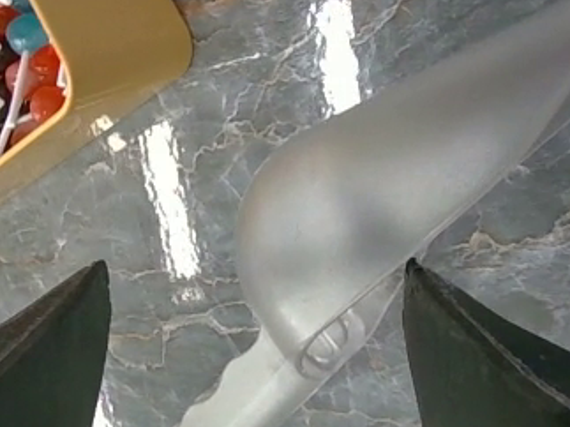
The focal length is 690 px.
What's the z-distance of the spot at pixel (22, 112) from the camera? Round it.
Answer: The camera is 22 cm from the spot at pixel (22, 112).
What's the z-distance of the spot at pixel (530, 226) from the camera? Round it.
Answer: The camera is 17 cm from the spot at pixel (530, 226).
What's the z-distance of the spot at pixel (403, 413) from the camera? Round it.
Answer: The camera is 21 cm from the spot at pixel (403, 413).
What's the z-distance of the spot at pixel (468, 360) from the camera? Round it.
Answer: The camera is 10 cm from the spot at pixel (468, 360).
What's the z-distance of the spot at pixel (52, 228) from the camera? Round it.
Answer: The camera is 27 cm from the spot at pixel (52, 228).
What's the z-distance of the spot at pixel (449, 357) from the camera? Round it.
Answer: The camera is 12 cm from the spot at pixel (449, 357).
